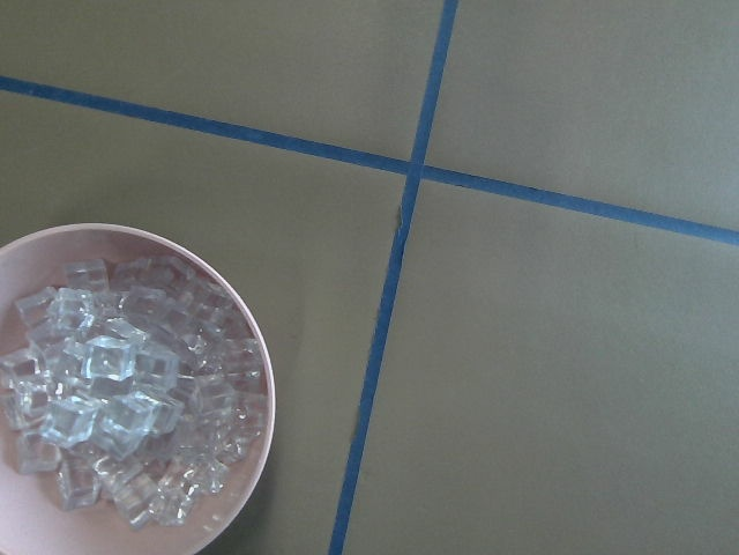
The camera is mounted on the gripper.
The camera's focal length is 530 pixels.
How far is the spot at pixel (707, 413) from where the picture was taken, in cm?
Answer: Approx. 39.8 cm
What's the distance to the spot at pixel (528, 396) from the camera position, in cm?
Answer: Approx. 39.7 cm
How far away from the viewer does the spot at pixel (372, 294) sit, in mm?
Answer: Approx. 396 mm
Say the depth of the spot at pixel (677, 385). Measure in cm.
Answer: Approx. 39.8 cm
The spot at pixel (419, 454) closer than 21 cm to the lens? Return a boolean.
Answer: False
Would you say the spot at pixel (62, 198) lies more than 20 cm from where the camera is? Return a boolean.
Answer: True
